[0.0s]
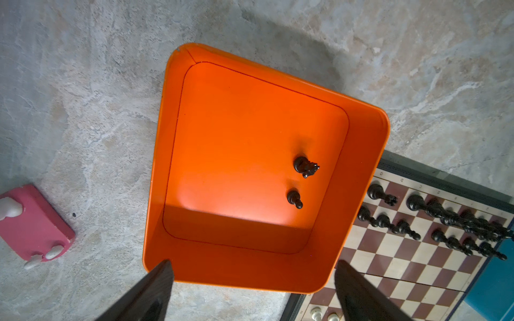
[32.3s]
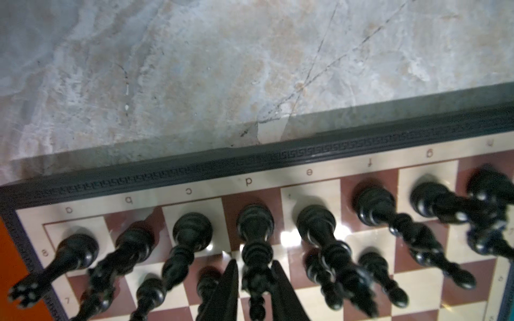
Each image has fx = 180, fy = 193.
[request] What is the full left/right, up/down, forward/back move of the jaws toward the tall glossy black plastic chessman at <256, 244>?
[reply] It's 0.1 in right, 1.2 in up and 0.4 in back.
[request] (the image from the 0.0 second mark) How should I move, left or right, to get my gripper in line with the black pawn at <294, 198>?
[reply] It's right for the black pawn at <294, 198>.
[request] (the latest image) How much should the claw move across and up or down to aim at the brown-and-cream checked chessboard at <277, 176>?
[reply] Move the gripper 0.5 in right and 1.6 in up.
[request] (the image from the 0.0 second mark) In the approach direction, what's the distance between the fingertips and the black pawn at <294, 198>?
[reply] Roughly 4.4 in ahead of the tips.
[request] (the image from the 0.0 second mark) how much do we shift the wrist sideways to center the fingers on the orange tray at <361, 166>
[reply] Best guess: 4.2 in right.
